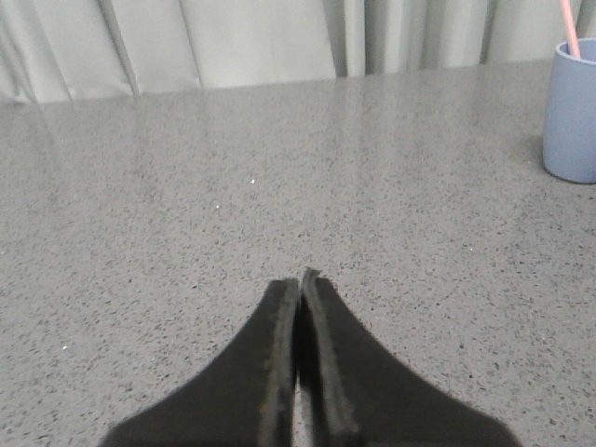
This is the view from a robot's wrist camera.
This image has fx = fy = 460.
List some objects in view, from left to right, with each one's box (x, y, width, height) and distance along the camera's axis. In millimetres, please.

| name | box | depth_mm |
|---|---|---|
| white curtain | [0, 0, 564, 103] | 613 |
| light blue cup | [543, 38, 53, 145] | 373 |
| pink straw | [559, 0, 22, 59] | 368 |

